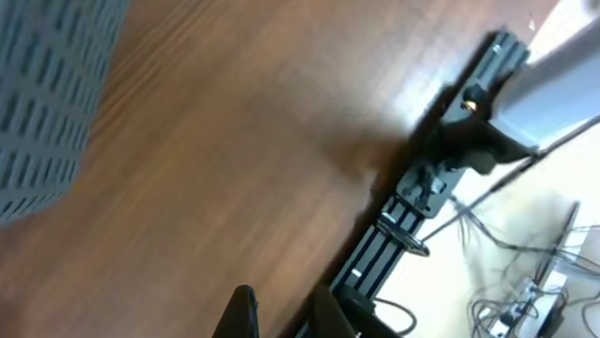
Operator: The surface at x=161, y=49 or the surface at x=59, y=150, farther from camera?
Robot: The surface at x=161, y=49
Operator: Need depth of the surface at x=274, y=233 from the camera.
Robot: 45.9 centimeters
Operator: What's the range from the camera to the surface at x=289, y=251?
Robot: 46.2 centimeters
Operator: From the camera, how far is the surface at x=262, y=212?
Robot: 45.7 centimeters
